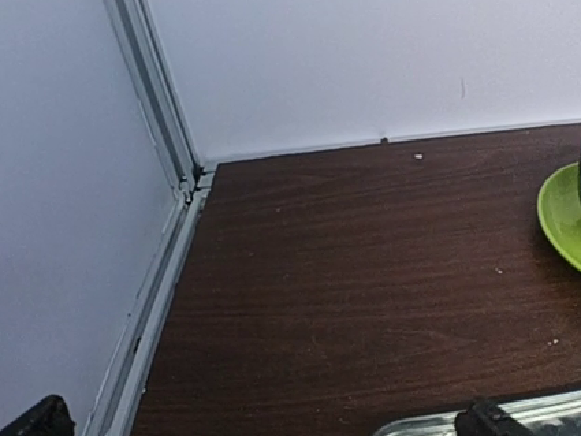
- pixel x=546, y=324 depth estimate: 25.1 centimetres.
- pixel x=447, y=416 observed depth: 21.3 centimetres.
- distance camera to pixel x=399, y=243: 33.5 centimetres.
- distance camera to pixel x=116, y=33: 40.2 centimetres.
- pixel x=357, y=58 camera depth: 43.5 centimetres.
- pixel x=443, y=271 camera depth: 30.5 centimetres.
- distance from camera to pixel x=481, y=112: 45.7 centimetres.
- pixel x=481, y=112 / pixel x=546, y=324 distance: 27.5 centimetres.
